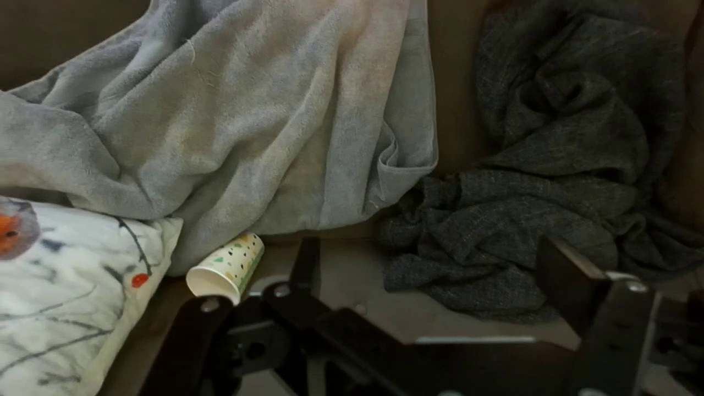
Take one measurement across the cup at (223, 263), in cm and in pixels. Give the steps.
Physical size ≈ 7.3 cm
Opposite edges: (207, 256), (250, 277)
Size in the image = √((250 - 207)² + (277 - 256)²) = 48 px
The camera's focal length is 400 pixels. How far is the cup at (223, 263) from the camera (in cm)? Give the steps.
Distance from the camera = focal length × physical size / size in the image = 400 × 7.3 / 48 = 60.8 cm
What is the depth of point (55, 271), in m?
0.445
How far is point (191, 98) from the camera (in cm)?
55.0
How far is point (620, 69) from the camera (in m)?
0.603
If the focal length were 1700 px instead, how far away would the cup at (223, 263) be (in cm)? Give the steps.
Distance from the camera = focal length × physical size / size in the image = 1700 × 7.3 / 48 = 258.5 cm
